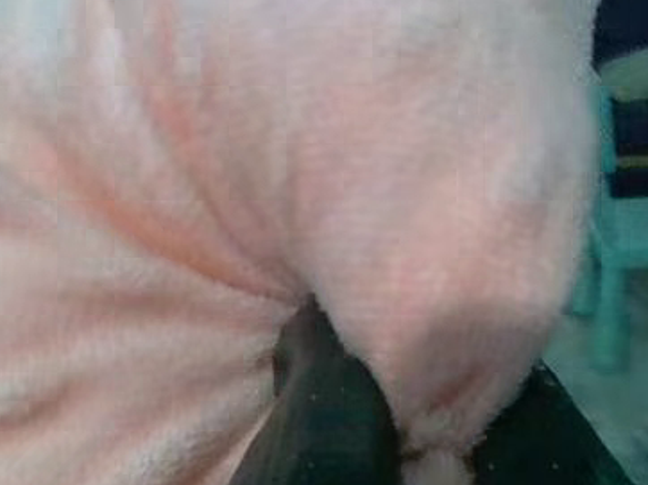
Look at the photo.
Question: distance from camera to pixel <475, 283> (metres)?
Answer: about 0.066 metres

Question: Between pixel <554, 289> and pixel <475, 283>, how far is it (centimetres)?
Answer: about 0.8 centimetres

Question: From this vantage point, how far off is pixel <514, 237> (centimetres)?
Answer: about 6.6 centimetres

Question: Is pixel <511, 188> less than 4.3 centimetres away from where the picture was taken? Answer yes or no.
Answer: no

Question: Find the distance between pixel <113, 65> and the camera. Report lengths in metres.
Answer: about 0.102 metres

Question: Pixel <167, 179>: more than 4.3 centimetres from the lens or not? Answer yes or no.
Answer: yes

